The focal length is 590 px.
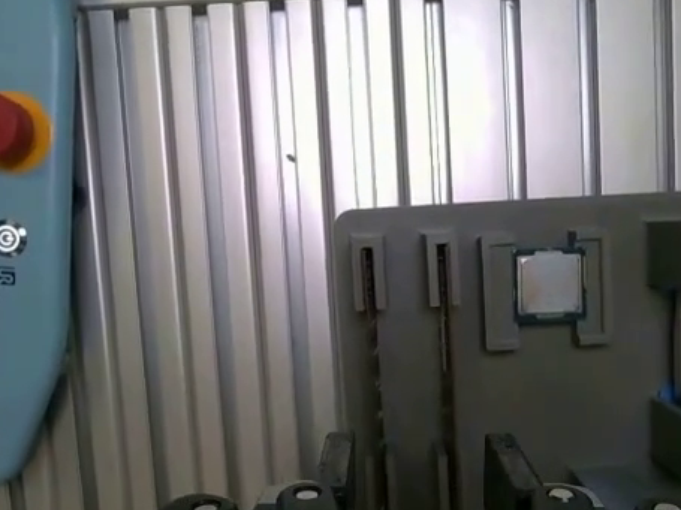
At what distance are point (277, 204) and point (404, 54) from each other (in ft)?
0.331

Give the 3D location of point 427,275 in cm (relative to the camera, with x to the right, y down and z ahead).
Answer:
(4.4, 1.1, 29.9)

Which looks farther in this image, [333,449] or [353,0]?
[353,0]

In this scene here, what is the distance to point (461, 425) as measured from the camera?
30.1 centimetres

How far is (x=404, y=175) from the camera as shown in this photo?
30.9 cm

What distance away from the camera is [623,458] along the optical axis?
298mm

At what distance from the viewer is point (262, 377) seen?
0.315m

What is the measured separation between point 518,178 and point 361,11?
11.8cm

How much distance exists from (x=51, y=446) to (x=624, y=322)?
312mm

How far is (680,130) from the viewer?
301 mm

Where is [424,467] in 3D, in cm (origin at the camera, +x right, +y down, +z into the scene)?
(4.4, 11.2, 30.2)

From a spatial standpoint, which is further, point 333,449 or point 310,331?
point 310,331

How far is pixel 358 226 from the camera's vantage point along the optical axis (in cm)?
30.3

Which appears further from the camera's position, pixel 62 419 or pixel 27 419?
pixel 62 419

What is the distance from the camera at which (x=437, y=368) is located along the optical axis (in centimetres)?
30.1

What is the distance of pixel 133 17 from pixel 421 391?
0.242 metres

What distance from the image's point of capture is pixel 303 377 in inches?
12.37

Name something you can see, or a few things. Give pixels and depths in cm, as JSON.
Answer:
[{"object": "ribbed metal table", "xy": [229, 223], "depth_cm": 31.5}, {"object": "grey holder", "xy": [602, 223], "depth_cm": 29.6}, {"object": "square chip", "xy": [553, 284], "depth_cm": 28.8}]
